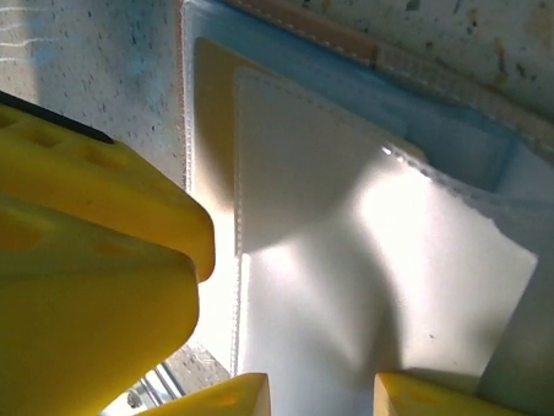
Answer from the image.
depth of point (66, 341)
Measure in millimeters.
About 67 mm.

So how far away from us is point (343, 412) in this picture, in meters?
0.104 m from the camera.

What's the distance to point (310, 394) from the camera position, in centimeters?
That's 11.1 cm.

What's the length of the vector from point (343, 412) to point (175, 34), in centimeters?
The distance is about 10.3 cm.

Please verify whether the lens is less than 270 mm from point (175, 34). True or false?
true

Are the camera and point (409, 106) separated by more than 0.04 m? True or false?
true

